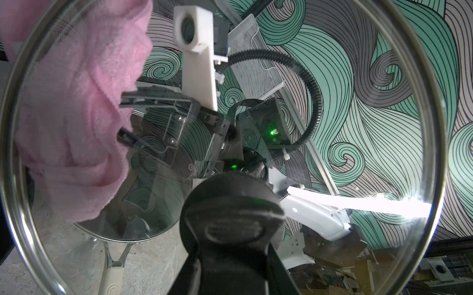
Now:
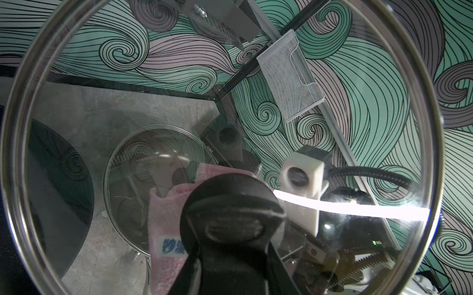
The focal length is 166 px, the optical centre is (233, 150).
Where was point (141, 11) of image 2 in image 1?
out of view
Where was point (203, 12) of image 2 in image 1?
out of view
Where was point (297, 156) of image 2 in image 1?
moved
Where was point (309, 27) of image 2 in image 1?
[269, 13]
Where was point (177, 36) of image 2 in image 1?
hidden
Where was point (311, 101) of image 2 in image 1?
[272, 85]
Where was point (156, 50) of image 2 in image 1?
hidden
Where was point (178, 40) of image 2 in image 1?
hidden
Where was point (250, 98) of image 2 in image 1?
hidden
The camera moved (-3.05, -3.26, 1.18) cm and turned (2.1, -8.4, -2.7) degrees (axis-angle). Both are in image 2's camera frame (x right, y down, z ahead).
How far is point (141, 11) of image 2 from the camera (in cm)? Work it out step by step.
Match in image 1: out of view, so can't triangulate
Estimated depth ≈ 38.5 cm
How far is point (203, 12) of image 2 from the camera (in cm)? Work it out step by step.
Match in image 1: out of view, so can't triangulate
Estimated depth ≈ 27.5 cm
